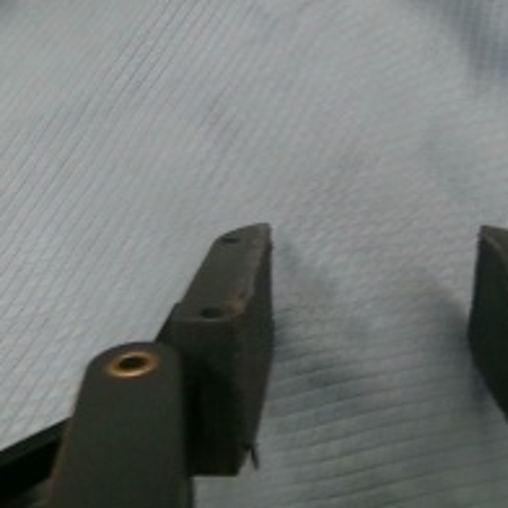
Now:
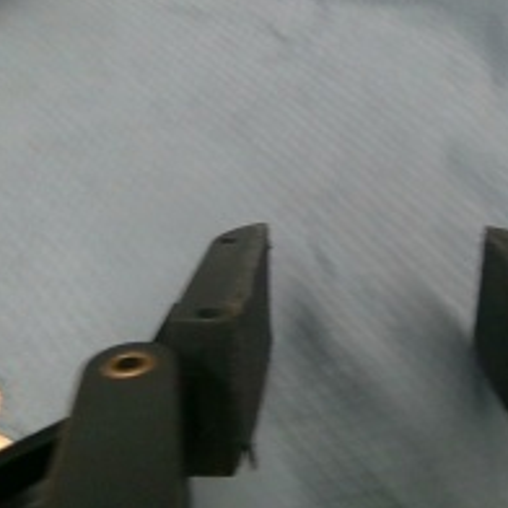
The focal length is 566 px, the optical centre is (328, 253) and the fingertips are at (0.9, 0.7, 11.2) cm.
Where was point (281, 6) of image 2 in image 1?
out of view
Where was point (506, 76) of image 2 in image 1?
[484, 63]
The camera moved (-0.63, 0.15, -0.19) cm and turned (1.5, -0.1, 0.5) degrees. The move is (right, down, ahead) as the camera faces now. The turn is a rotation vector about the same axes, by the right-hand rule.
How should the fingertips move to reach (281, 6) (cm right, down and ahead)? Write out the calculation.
In image 1: out of view, so can't triangulate
Estimated depth ~ 16.5 cm
Right of the camera = (x - centre x) * depth / focal length = (281 - 328) * 16.5 / 566 = -1.4 cm
Down from the camera = (y - centre y) * depth / focal length = (6 - 253) * 16.5 / 566 = -7.2 cm
From the fingertips = (right, down, depth) - fingertips = (-1.4, -7.2, 16.5) - (0.9, 0.7, 11.2) = (-2.3, -7.9, 5.3) cm
Between the fingers? no
